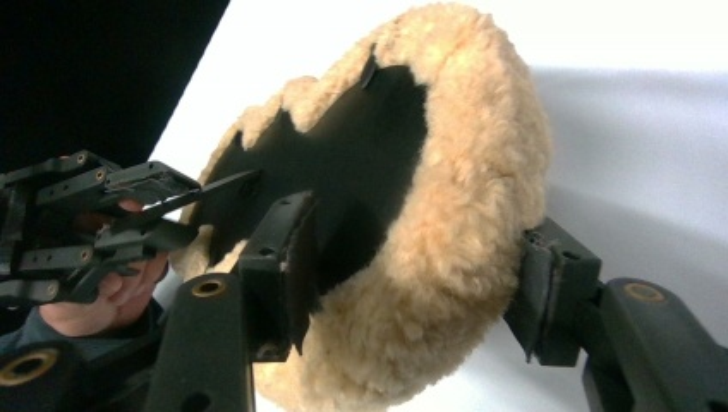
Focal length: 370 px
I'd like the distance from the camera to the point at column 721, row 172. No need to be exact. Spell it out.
twelve centimetres
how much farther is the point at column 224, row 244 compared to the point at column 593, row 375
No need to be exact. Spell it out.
twelve centimetres
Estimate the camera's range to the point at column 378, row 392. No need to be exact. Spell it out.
eight centimetres
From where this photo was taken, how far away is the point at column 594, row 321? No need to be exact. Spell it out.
seven centimetres
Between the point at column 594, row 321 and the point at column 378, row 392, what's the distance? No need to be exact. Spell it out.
five centimetres
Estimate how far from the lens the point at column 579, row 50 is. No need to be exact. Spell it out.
sixteen centimetres
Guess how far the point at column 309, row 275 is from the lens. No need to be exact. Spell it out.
nine centimetres
